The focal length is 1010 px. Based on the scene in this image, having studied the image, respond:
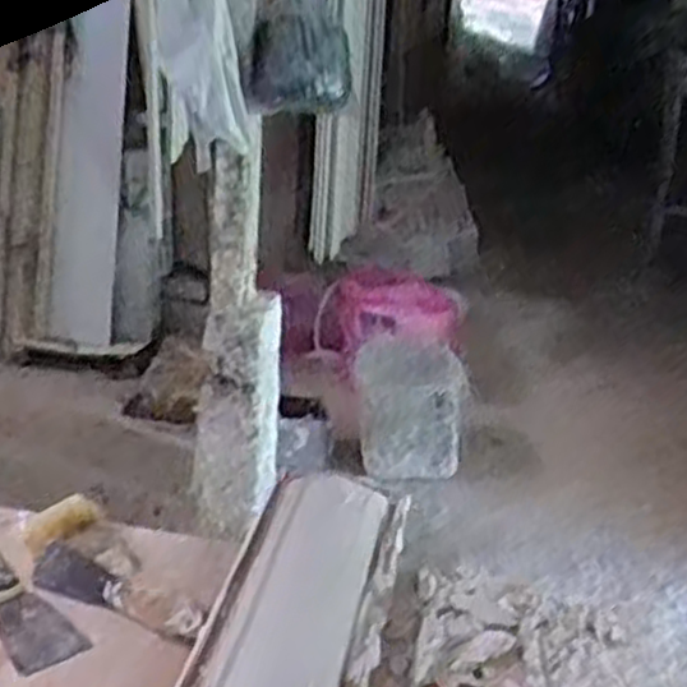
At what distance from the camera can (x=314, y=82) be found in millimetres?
1817

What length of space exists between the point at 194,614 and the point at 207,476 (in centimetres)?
139.8

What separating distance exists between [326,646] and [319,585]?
80 millimetres

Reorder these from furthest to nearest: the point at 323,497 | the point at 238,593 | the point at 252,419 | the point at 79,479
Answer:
1. the point at 79,479
2. the point at 252,419
3. the point at 323,497
4. the point at 238,593

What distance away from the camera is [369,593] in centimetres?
83.4

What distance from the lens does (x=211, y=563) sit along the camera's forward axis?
3.029 ft

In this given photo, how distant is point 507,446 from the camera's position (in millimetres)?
2927

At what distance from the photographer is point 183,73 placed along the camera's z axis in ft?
6.04

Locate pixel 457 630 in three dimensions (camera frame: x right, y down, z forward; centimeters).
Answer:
(9.6, 24.2, 84.1)

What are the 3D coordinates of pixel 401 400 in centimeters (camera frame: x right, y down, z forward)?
(15.1, 14.8, 261.8)

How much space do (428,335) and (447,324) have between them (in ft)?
0.20

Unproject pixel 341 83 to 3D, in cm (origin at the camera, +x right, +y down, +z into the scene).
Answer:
(-0.3, -46.3, 182.9)

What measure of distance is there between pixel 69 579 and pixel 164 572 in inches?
3.31

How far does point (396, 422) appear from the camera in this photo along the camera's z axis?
2619mm

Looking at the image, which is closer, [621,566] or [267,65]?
[267,65]

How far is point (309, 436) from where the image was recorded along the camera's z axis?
2.75 metres

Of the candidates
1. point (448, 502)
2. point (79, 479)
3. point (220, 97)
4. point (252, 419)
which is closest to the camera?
point (220, 97)

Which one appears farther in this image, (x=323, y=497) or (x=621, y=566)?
(x=621, y=566)

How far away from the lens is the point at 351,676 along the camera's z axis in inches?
29.09

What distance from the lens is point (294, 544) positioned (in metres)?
0.88

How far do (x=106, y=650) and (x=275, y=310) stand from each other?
1.40 m

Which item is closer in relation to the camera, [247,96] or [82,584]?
[82,584]

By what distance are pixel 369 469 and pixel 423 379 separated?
309mm
